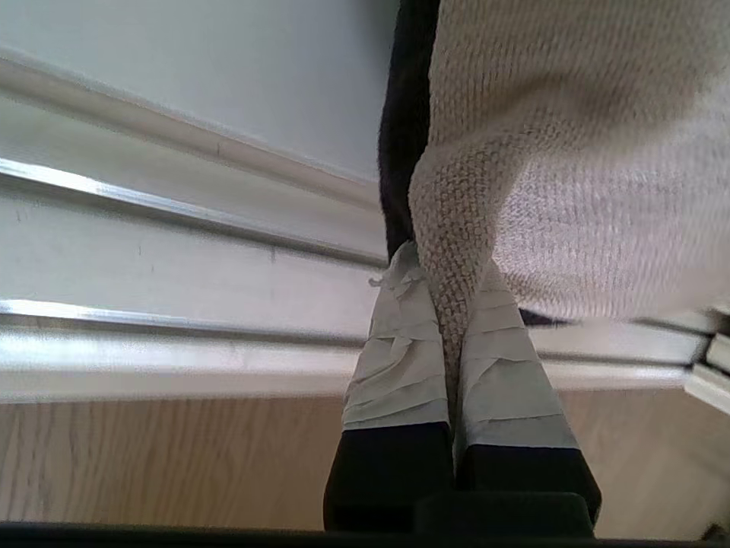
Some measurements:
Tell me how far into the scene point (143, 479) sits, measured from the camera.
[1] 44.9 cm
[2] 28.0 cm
2
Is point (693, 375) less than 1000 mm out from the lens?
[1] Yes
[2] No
1
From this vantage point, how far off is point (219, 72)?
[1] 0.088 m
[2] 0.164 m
2
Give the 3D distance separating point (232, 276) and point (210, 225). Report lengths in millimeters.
23 mm
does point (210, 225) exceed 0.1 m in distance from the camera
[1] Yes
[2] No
1
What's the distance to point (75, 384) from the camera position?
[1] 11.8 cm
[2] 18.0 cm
2
